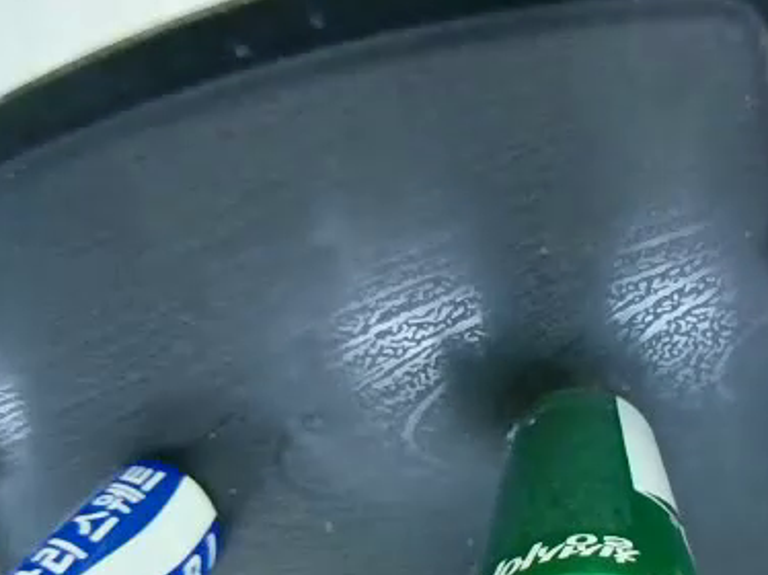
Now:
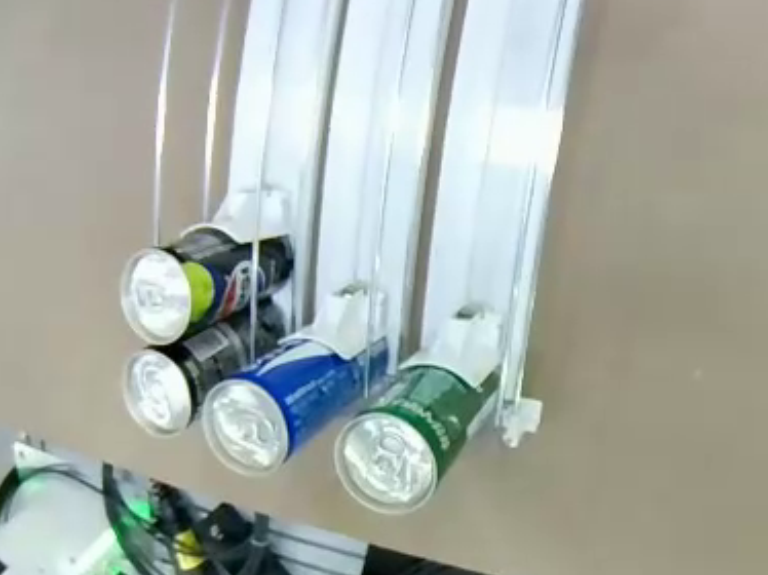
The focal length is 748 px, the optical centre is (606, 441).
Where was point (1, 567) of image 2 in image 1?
out of view
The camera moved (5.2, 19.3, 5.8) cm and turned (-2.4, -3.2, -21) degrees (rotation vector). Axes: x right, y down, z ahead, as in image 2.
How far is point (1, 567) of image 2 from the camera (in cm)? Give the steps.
Match in image 1: out of view, so can't triangulate
Estimated depth ≈ 57.2 cm
